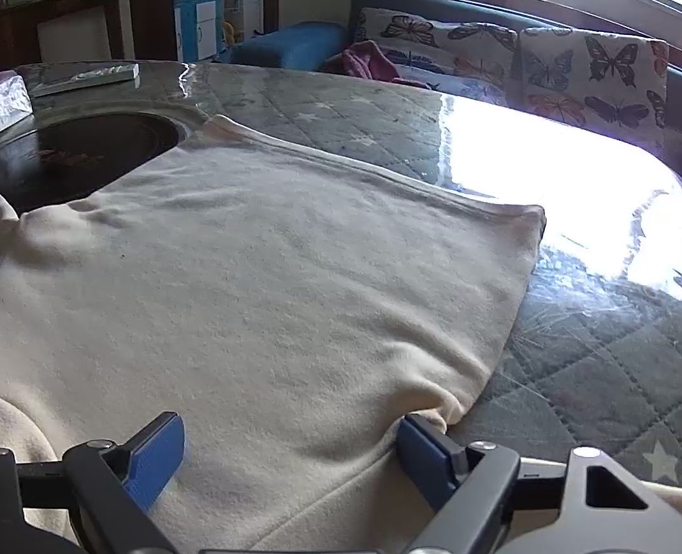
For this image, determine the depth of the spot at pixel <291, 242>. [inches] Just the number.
10.8
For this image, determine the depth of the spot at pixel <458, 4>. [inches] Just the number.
65.9
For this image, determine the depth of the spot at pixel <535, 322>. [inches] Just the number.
9.7
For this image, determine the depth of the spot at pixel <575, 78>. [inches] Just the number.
60.8
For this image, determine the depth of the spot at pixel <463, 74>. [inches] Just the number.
65.4
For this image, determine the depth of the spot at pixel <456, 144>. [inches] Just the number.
17.2
